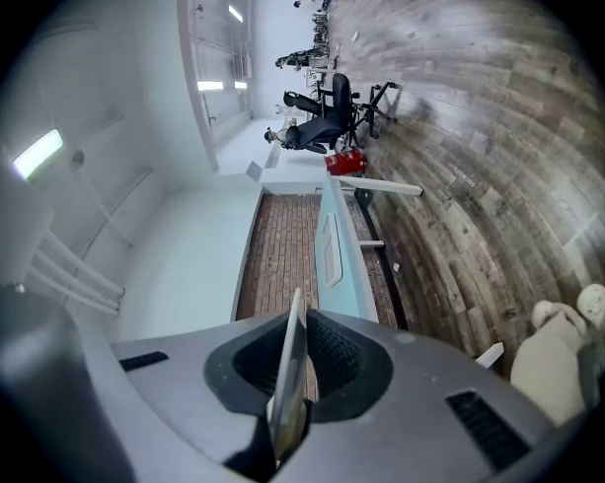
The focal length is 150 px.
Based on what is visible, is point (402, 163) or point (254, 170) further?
point (254, 170)

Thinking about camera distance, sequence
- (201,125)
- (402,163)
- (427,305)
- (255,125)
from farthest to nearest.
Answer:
(255,125), (201,125), (402,163), (427,305)

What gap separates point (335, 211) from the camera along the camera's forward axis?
2.326 feet

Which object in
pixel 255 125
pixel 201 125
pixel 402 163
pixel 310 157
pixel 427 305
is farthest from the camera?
pixel 255 125

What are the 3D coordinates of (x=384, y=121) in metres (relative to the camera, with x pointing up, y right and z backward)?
(1.343, 0.918, -1.278)

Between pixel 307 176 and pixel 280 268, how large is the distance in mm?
1385

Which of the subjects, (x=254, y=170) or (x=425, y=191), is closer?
(x=425, y=191)

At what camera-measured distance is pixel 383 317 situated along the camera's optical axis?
3.716 ft

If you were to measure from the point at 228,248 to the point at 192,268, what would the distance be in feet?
1.31

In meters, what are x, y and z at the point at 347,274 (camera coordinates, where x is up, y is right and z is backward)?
(-0.121, 0.166, -0.528)

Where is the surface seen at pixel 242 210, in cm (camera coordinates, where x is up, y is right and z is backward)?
(37.7, -72.8, -171.4)

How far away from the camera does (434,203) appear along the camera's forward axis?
842 millimetres

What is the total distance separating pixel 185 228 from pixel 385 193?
2364 millimetres

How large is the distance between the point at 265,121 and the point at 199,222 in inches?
214.34

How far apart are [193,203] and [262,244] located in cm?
126.4

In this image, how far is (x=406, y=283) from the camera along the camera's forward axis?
1154 millimetres

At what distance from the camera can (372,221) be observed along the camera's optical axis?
1.81 m

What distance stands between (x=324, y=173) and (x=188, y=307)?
2303mm

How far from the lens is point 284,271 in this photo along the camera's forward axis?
4.608 ft

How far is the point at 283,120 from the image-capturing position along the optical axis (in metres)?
4.78

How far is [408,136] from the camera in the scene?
994mm

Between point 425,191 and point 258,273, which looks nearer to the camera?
point 425,191

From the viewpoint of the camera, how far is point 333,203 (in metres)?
0.75
